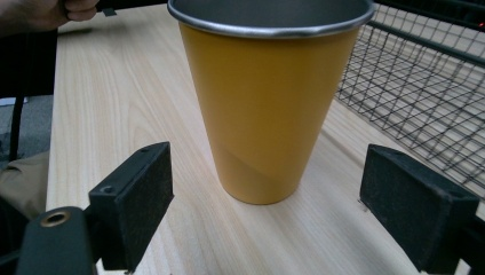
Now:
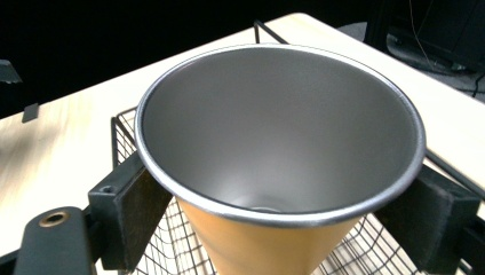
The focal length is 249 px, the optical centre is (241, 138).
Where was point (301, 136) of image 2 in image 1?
out of view
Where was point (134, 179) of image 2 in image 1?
on the gripper
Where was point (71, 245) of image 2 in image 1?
on the gripper
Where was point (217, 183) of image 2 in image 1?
out of view
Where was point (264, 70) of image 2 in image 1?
out of view
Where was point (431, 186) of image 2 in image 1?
on the gripper
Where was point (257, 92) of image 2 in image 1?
out of view
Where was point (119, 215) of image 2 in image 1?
on the gripper
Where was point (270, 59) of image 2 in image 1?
out of view
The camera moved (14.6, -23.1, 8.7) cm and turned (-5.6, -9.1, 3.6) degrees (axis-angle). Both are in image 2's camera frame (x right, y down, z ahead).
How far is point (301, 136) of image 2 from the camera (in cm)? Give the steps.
In image 1: out of view, so can't triangulate
Depth by eye: about 10.5 cm
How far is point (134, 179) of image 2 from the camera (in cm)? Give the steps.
In image 1: it moves with the camera, so can't triangulate
Depth by eye: about 6.4 cm
